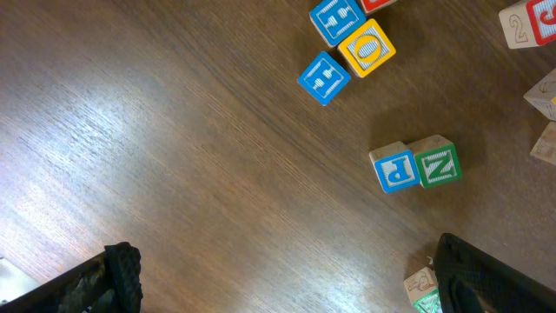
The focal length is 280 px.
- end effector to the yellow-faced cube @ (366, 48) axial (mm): 149
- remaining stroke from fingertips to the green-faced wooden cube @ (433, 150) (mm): 127
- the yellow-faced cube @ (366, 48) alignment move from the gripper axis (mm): right 64, then up 53
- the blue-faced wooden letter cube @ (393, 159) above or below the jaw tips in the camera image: above
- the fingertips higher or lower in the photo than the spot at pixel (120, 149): lower
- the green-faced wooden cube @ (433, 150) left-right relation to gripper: right
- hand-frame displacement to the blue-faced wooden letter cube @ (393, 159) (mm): right 91, then down 28, then forward 130
